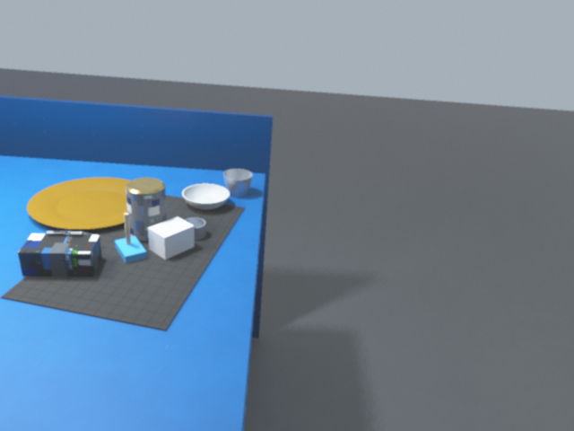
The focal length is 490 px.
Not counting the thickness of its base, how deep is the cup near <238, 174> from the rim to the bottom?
about 0.05 metres

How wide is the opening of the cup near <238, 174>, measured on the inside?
about 0.07 metres

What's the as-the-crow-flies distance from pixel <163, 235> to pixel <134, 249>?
about 0.06 metres

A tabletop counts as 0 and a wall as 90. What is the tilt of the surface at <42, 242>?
about 0°

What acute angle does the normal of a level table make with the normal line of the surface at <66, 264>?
about 90°

